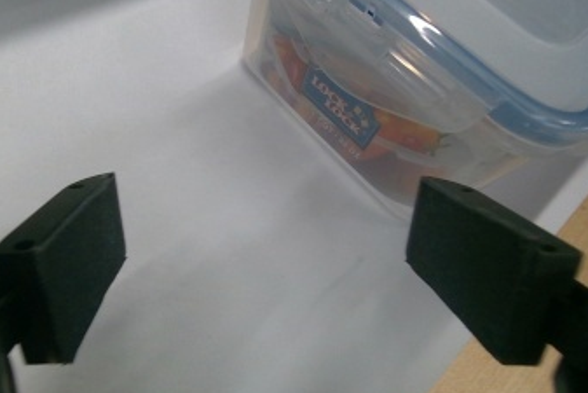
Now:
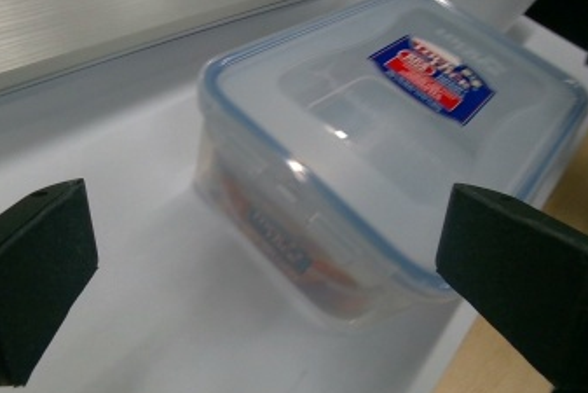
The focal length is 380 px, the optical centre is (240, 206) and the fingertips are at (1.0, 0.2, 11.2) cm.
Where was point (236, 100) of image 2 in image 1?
out of view
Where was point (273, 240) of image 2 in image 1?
[333, 109]
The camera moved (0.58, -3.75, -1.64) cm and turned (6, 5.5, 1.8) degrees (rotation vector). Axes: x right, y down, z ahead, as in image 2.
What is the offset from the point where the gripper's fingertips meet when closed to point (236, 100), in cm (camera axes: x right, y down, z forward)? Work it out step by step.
In image 1: out of view, so can't triangulate
Estimated depth ≈ 14.0 cm
Right of the camera = (x - centre x) * depth / focal length = (236 - 240) * 14.0 / 380 = -0.1 cm
Down from the camera = (y - centre y) * depth / focal length = (100 - 206) * 14.0 / 380 = -3.9 cm
Offset = (right, down, depth) - fingertips = (-0.1, -3.9, 14.0) - (1.0, 0.2, 11.2) = (-1.1, -4.1, 2.8) cm
Between the fingers? no
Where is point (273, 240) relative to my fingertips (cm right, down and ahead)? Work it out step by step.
In image 1: (333, 109)
Lens distortion: small
Corrected for the turn = (333, 109) rotated by (-6, -5.5, -1.8) degrees = (291, 150)
Disparity in y = 150 - 240 = -90 px
Pixels from centre = 150 - 206 = -56 px
Depth = (focal length * move down - pixels from centre * move ahead) / disparity = (380 * (-3.75) - (-56) * (-1.64)) / (-90) = (-1425 - 91.84) / (-90) = -1516.84 / (-90) = 16.9 cm
Right of the camera = (x - centre x) * depth / focal length = (273 - 240) * 16.9 / 380 = 1.5 cm
Down from the camera = (y - centre y) * depth / focal length = (240 - 206) * 16.9 / 380 = 1.5 cm
Offset = (right, down, depth) - fingertips = (1.5, 1.5, 16.9) - (1.0, 0.2, 11.2) = (0.5, 1.3, 5.7) cm
Between the fingers? no
